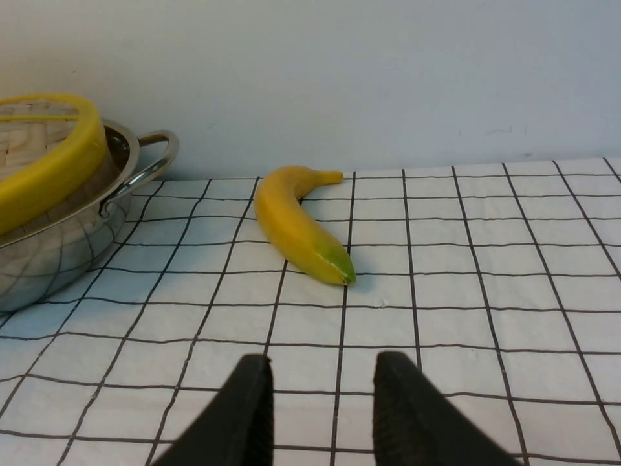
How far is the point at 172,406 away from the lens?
339mm

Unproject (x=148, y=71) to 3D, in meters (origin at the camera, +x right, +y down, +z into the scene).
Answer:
(-0.150, -0.149, 0.544)

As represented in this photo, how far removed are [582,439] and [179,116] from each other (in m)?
0.436

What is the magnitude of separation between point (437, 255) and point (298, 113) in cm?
20.4

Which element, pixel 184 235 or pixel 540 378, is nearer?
pixel 540 378

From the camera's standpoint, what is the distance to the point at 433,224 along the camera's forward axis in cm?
49.4

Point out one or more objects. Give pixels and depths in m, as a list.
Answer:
- white tablecloth (522, 292): 0.406 m

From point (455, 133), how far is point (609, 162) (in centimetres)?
14.8

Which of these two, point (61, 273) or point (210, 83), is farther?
point (210, 83)

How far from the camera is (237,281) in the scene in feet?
1.461

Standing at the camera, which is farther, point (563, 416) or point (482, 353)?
point (482, 353)

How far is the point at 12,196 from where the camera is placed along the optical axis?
0.384 m

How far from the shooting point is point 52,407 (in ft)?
1.132

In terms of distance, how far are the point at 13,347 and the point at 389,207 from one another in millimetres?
319

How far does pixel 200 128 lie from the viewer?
22.64 inches

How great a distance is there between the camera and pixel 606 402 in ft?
1.041

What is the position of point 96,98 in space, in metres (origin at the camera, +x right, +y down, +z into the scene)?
(-0.203, -0.128, 0.559)

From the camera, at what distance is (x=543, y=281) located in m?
0.415
